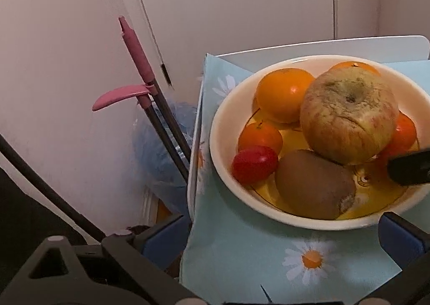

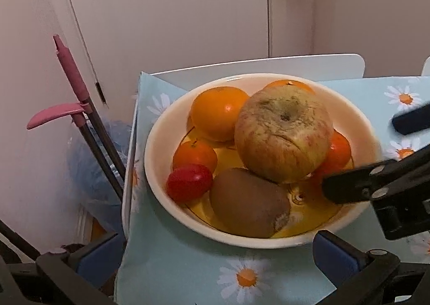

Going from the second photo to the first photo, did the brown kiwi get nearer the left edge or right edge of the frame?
Right edge.

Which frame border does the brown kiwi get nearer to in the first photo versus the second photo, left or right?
Right.

